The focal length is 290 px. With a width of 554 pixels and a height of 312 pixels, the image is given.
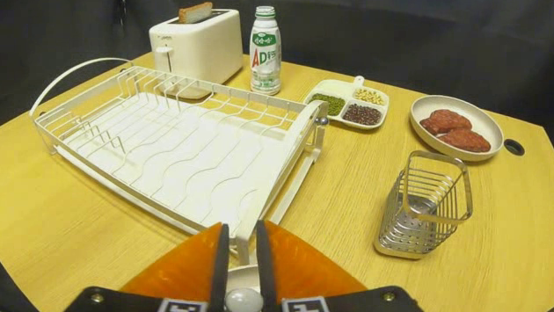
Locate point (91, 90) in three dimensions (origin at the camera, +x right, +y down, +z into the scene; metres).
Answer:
(-0.338, -0.128, 0.436)

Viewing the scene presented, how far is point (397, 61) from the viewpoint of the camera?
2.229 ft

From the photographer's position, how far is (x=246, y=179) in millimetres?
378

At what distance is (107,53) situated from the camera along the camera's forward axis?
863mm

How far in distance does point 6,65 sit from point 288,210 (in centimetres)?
92.0

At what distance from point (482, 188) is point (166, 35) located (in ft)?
2.031

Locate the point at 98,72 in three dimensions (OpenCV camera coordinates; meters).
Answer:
(-0.645, -0.326, 0.854)

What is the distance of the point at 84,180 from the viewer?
1.213 feet

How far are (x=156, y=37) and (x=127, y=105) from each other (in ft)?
0.543

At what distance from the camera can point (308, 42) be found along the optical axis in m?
0.736

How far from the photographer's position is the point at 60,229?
0.290 metres

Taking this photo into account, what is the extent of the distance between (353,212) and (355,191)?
0.041m

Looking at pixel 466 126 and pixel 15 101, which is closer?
pixel 466 126

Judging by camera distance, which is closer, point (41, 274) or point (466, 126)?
point (41, 274)

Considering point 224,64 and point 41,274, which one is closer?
point 41,274

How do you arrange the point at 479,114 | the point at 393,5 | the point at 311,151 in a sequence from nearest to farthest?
the point at 311,151 < the point at 479,114 < the point at 393,5

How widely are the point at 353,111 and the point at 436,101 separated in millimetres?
211

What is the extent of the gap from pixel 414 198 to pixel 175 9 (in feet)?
3.021

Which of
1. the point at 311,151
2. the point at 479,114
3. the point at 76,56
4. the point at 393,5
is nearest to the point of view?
the point at 311,151

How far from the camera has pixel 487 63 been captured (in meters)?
0.573

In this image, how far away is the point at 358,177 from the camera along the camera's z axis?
15.73 inches

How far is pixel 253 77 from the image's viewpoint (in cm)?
56.3

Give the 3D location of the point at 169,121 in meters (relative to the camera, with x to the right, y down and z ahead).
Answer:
(-0.187, -0.065, 0.474)
